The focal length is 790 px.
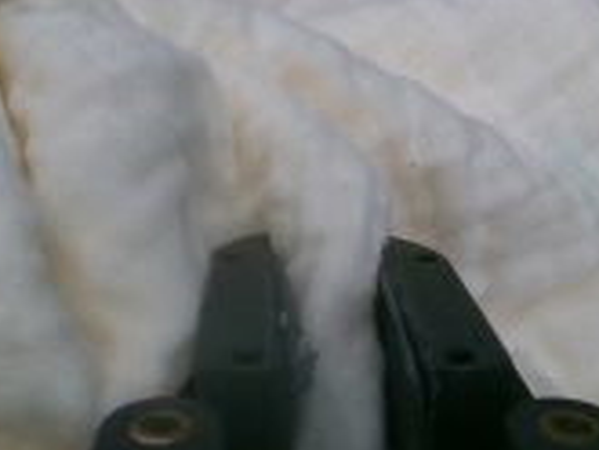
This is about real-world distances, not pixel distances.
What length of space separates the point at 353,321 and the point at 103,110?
0.131 feet

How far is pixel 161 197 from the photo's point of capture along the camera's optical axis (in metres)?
0.095

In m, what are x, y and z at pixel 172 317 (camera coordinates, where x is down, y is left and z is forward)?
(0.011, 0.015, 0.089)

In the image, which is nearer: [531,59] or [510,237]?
[510,237]

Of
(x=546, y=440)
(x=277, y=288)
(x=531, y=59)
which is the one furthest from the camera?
(x=531, y=59)

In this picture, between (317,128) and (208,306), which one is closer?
(208,306)

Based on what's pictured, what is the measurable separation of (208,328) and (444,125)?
0.049m

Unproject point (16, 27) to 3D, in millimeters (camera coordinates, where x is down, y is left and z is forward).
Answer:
(-26, 37, 101)

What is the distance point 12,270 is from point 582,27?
10.4cm

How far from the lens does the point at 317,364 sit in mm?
89

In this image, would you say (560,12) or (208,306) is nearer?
(208,306)

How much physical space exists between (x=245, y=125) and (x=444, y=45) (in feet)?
0.145

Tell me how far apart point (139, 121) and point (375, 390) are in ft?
0.142

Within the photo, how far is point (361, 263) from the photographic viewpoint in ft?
0.318

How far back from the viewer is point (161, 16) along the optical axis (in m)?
0.116

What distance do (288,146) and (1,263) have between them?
0.038 m

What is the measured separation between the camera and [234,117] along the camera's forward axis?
4.17 inches

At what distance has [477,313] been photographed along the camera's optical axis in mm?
84

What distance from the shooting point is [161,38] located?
11.0cm

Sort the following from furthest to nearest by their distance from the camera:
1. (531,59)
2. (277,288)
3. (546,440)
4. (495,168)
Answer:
1. (531,59)
2. (495,168)
3. (277,288)
4. (546,440)

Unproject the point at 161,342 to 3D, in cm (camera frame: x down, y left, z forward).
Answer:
(1.3, 1.6, 8.7)

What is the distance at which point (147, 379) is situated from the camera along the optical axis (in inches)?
3.37

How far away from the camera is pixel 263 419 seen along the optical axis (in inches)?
2.84
